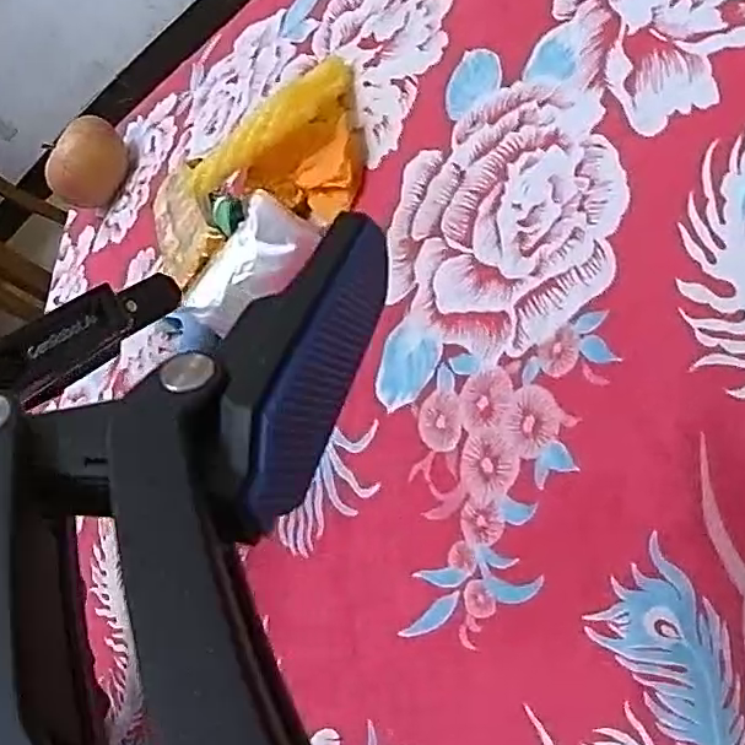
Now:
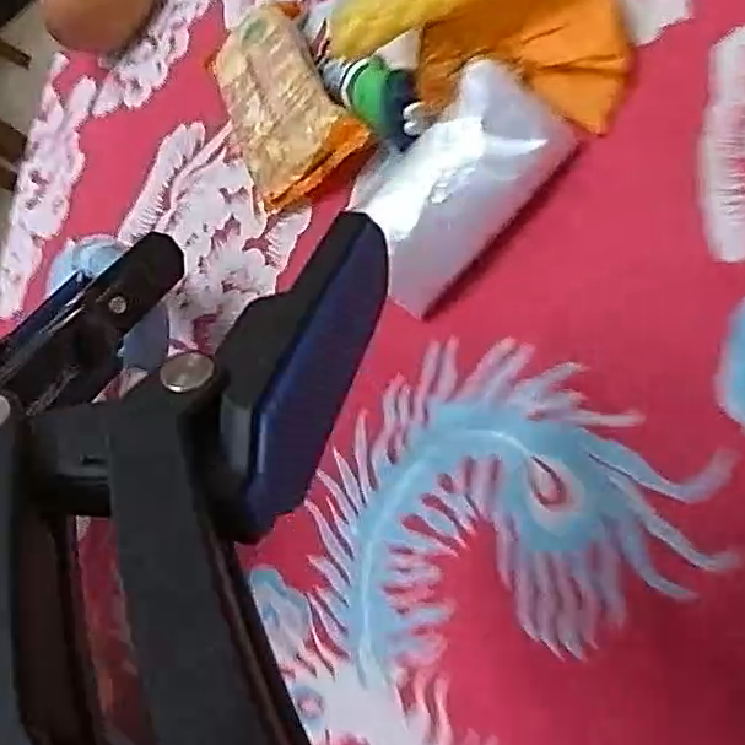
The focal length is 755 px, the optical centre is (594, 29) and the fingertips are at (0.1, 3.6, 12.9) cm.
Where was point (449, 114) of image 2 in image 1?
[243, 231]
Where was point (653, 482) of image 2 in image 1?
[341, 443]
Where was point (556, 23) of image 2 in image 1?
[314, 160]
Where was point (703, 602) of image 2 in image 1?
[361, 519]
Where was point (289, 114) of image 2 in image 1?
[186, 235]
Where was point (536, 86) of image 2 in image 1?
[308, 201]
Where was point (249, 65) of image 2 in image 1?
[168, 205]
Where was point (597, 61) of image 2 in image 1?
[335, 182]
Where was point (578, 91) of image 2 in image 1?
[329, 202]
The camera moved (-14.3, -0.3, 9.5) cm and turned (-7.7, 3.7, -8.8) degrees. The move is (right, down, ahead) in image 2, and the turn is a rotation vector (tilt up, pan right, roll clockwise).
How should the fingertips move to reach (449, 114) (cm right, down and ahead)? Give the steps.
In image 1: (243, 231)
Lens distortion: too large to triangulate
Estimated depth ≈ 20.1 cm
Right of the camera = (x - centre x) · depth / focal length = (449 - 594) · 20.1 / 755 = -3.9 cm
Down from the camera = (y - centre y) · depth / focal length = (114 - 29) · 20.1 / 755 = 2.3 cm
Offset = (right, down, depth) - fingertips = (-3.9, 2.3, 20.1) - (0.1, 3.6, 12.9) = (-4.0, -1.3, 7.2) cm
Between the fingers? no
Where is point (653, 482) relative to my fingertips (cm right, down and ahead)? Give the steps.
In image 1: (341, 443)
Lens distortion: too large to triangulate
Estimated depth ≈ 15.4 cm
Right of the camera ≈ 1.4 cm
Down from the camera ≈ 10.7 cm
Offset = (right, down, depth) - fingertips = (1.4, 10.7, 15.4) - (0.1, 3.6, 12.9) = (1.3, 7.1, 2.5) cm
Between the fingers? no
